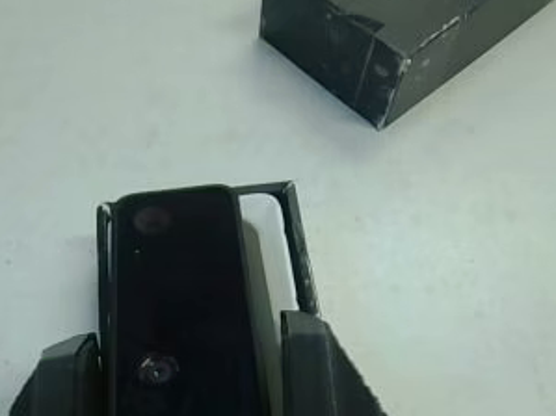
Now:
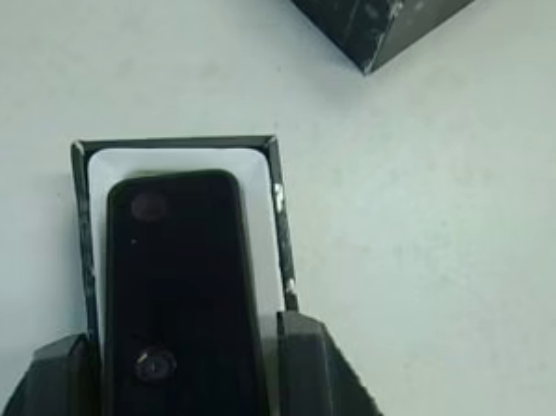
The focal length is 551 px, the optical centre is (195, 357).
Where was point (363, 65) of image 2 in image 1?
[376, 121]
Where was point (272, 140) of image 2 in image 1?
[289, 185]
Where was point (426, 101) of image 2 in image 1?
[441, 150]
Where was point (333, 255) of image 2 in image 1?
[362, 297]
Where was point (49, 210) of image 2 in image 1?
[80, 268]
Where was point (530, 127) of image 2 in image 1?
[547, 167]
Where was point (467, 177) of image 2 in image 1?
[489, 217]
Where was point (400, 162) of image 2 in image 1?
[421, 206]
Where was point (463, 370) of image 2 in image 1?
[509, 406]
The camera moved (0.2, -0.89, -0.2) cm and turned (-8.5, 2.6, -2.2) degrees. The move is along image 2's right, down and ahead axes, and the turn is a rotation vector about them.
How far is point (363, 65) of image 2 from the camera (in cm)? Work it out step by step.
In image 1: (376, 121)
Lens distortion: small
Without the rotation = (376, 121) rotated by (8.5, -2.6, 2.2) degrees = (373, 29)
Shift in y = 29 - 65 = -36 px
Pixels from centre = 29 - 357 = -328 px
Depth = (focal length × move down - pixels from centre × move ahead) / shift = (551 × (-0.89) - (-328) × (-0.2)) / (-36) = (-490.39 - 65.6) / (-36) = -555.99 / (-36) = 15.4 cm
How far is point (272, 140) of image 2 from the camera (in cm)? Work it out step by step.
In image 1: (289, 185)
Lens distortion: small
Without the rotation = (289, 185) rotated by (8.5, -2.6, 2.2) degrees = (277, 95)
Shift in y = 95 - 140 = -45 px
Pixels from centre = 95 - 357 = -262 px
Depth = (focal length × move down - pixels from centre × move ahead) / shift = (551 × (-0.89) - (-262) × (-0.2)) / (-45) = (-490.39 - 52.4) / (-45) = -542.79 / (-45) = 12.1 cm
